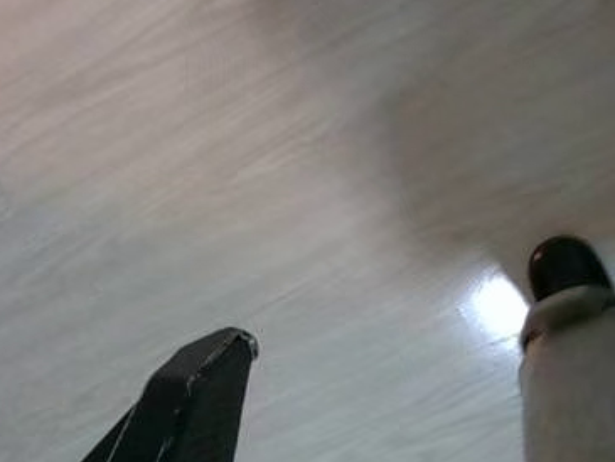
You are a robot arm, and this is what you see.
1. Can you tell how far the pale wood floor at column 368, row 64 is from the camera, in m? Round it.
0.57 m.
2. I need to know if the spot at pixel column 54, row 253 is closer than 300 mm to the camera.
No.
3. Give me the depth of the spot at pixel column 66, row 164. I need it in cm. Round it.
64 cm.
